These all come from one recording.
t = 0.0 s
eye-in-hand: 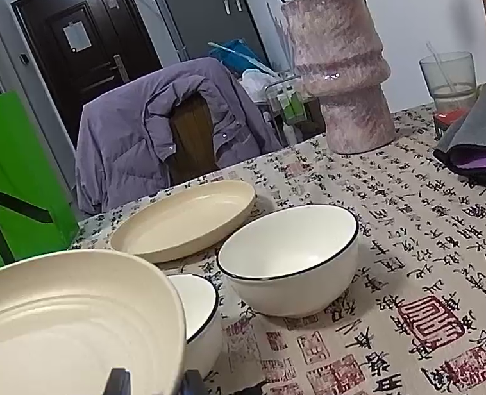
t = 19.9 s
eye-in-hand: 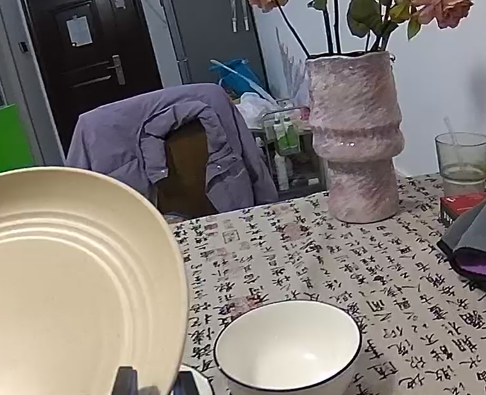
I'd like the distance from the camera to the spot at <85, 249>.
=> 200 millimetres
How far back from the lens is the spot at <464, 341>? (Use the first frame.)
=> 295 millimetres
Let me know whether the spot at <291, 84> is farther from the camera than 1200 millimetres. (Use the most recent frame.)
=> yes
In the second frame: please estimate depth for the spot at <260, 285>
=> 581 millimetres
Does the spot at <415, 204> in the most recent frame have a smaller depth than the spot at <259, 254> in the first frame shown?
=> no
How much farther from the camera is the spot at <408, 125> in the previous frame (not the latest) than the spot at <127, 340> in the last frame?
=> 625 millimetres
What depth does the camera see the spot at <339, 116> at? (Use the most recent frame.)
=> 656 millimetres
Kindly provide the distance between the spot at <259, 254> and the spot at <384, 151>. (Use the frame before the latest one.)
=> 357 millimetres
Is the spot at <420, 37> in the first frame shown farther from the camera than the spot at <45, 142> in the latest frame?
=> no
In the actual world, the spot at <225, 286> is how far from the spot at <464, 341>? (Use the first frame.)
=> 244 millimetres
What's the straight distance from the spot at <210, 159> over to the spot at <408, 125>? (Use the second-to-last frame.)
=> 716 millimetres
